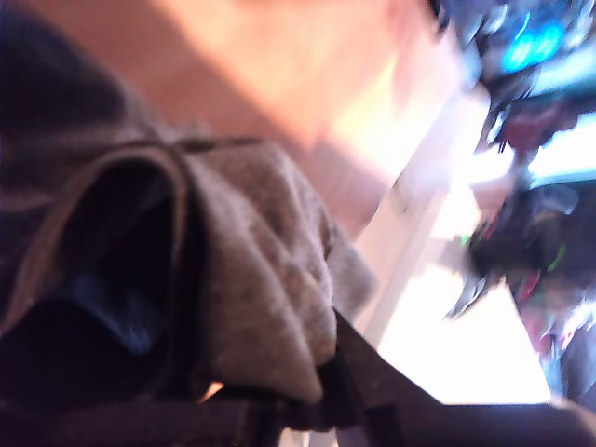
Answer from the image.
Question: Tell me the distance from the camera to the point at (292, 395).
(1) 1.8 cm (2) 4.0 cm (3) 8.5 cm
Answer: 3

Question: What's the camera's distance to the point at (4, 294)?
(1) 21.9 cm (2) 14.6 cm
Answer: 2

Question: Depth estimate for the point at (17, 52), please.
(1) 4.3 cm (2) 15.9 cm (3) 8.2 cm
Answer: 2

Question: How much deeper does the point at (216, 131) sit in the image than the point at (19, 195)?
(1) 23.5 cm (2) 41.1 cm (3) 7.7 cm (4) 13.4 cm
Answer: 3

